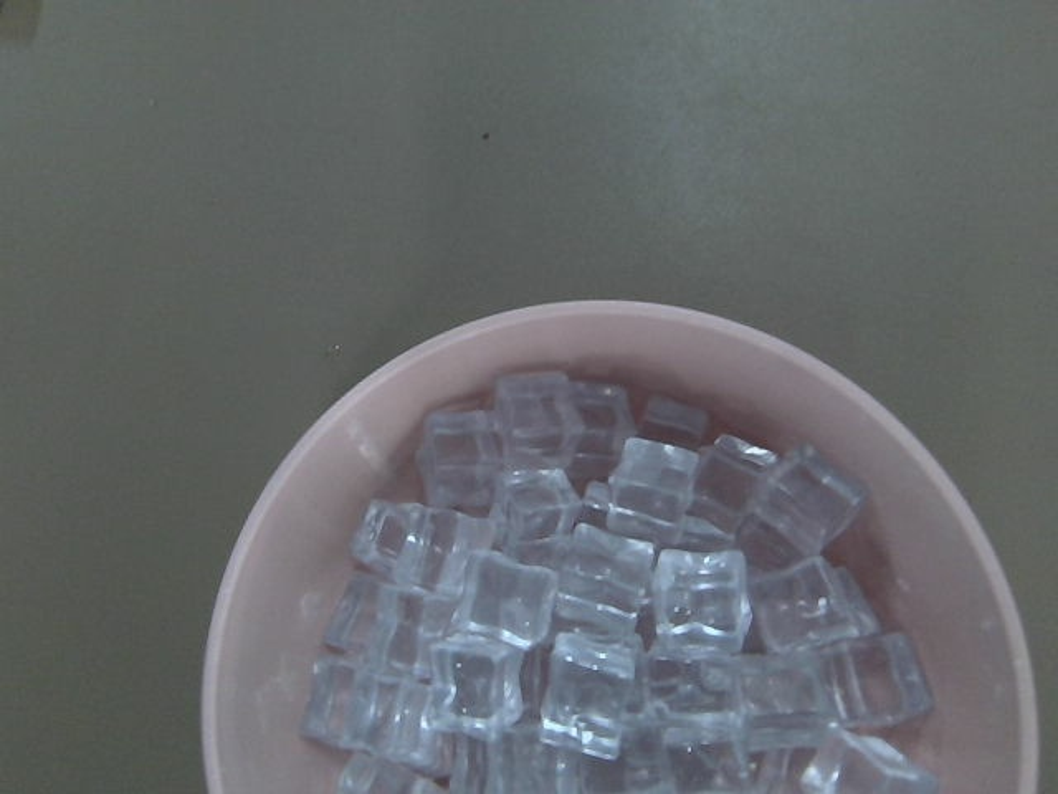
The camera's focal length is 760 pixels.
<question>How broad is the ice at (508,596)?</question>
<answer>2.6 centimeters</answer>
